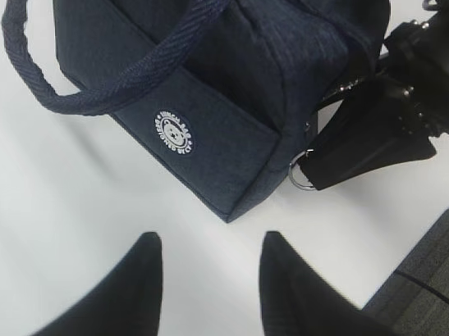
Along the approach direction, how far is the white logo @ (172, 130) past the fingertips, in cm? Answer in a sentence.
Ignoring sideways offset, the white logo @ (172, 130) is ahead of the fingertips along the approach axis by 16.7cm.

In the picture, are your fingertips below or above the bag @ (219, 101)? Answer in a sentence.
The fingertips appear below the bag @ (219, 101) in the picture.

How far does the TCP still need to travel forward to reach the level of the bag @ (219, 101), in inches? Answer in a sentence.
To be level with the bag @ (219, 101), the gripper must still advance 5.1in.

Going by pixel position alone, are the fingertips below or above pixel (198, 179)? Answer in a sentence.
In the image, the fingertips are below pixel (198, 179).

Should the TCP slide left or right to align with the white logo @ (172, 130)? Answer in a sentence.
Relative to my fingers, the white logo @ (172, 130) is on my left.

